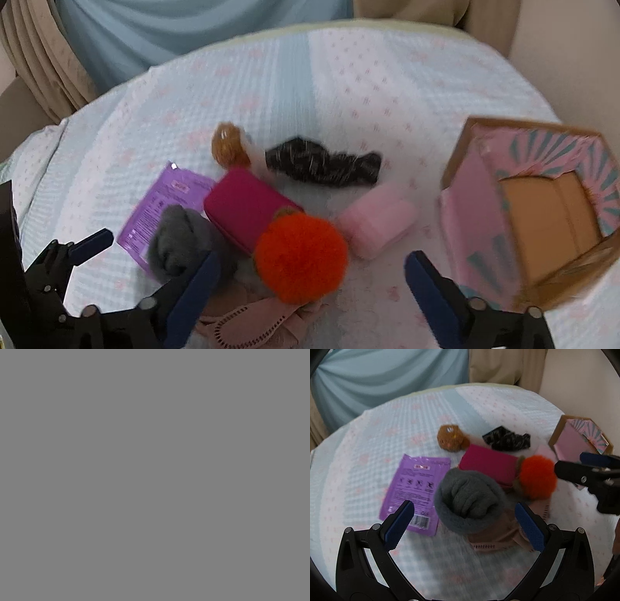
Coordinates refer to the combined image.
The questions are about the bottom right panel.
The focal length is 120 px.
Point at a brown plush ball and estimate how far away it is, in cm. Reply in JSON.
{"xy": [450, 438], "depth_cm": 25.1}
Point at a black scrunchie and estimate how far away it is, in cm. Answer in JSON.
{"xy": [506, 439], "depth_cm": 24.2}
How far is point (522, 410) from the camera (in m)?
0.419
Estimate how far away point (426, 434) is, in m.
0.303
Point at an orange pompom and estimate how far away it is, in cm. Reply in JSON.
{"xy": [538, 477], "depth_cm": 15.2}
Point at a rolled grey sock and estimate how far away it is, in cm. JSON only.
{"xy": [468, 498], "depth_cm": 13.1}
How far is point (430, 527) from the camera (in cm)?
16.8
